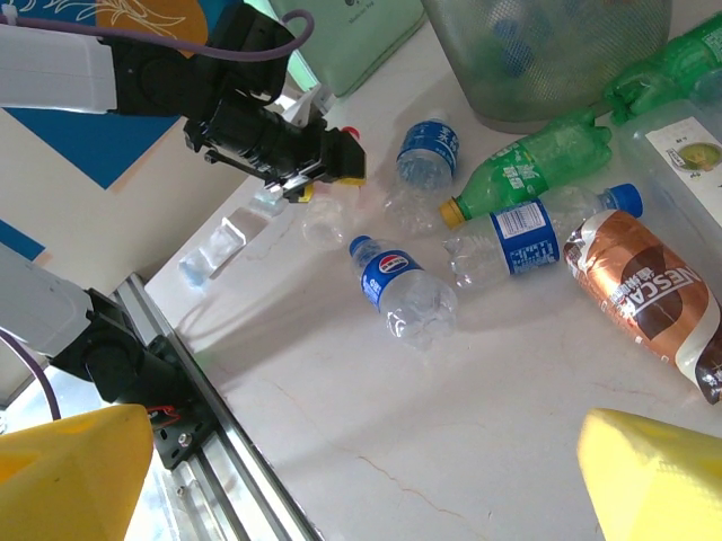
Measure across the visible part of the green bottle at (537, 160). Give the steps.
True span ~ 14.3 cm
Endpoints: (462, 193), (609, 130)
Span in the image = sqrt((609 - 462)**2 + (193 - 130)**2) = 160 px
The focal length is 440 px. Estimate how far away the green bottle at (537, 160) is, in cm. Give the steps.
Distance = focal length * true span / span in the image = 440 * 14.3 / 160 = 39.3 cm
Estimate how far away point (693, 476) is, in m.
0.064
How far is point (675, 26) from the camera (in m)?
0.474
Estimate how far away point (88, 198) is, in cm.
67.7
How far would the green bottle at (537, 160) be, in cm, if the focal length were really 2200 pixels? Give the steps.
Distance = focal length * true span / span in the image = 2200 * 14.3 / 160 = 196.6 cm
